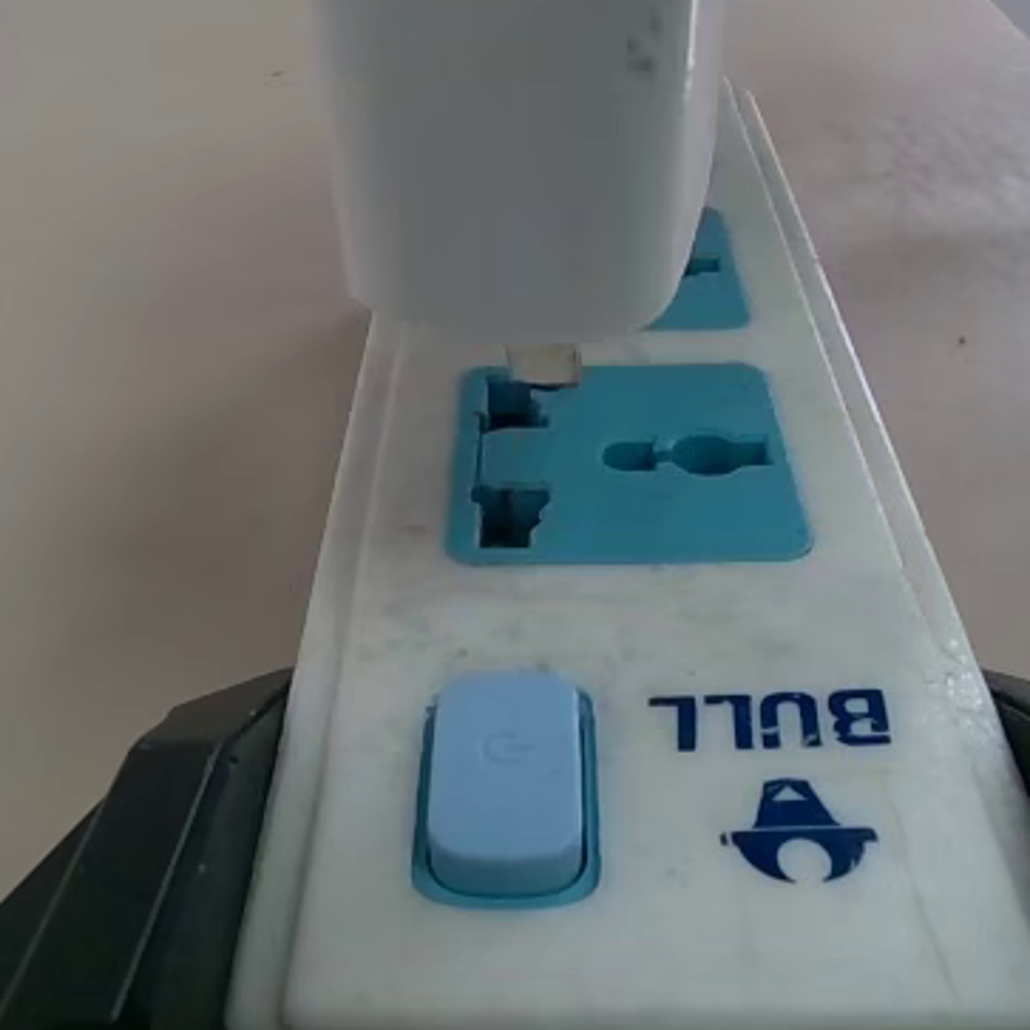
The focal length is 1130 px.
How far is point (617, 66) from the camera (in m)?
0.07
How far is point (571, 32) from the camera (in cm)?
6.6
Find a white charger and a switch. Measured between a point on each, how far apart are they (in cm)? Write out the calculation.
White charger: at (515, 109), depth ~ 6.9 cm
Switch: at (506, 790), depth ~ 8.0 cm
Gap in the image plane ~ 4.4 cm
Depth gap = 8.0 - 6.9 = 1.1 cm
Distance = sqrt(gap in the image plane**2 + depth gap**2) = sqrt(4.4**2 + 1.1**2) = 4.5 cm
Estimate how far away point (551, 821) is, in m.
0.08
